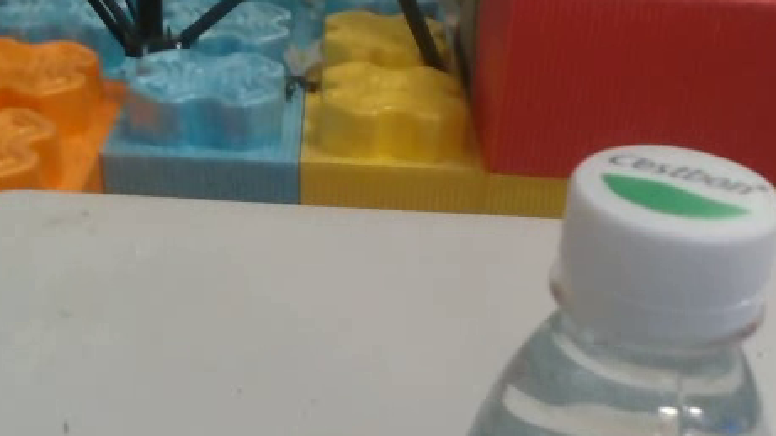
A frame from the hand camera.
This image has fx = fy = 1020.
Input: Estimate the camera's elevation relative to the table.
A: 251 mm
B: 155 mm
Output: A
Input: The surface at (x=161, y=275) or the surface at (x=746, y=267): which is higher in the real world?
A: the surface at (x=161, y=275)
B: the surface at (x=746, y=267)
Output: B
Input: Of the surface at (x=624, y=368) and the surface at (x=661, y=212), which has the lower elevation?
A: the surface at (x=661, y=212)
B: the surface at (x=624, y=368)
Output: B
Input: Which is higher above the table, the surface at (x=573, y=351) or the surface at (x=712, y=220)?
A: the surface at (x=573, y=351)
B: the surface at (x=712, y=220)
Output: B
